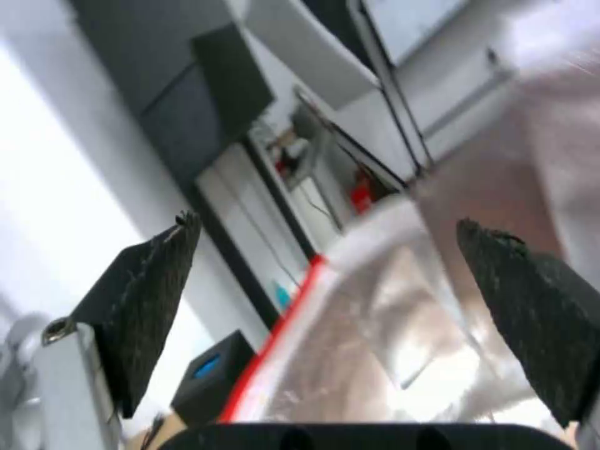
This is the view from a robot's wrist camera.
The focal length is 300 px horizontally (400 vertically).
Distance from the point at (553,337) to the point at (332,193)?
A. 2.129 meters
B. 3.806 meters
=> A.
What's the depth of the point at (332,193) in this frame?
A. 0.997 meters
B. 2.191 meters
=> B.
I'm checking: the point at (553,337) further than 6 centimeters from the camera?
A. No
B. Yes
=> B.
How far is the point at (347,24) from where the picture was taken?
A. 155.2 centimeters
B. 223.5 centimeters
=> A.
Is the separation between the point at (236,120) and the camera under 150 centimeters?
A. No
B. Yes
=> B.
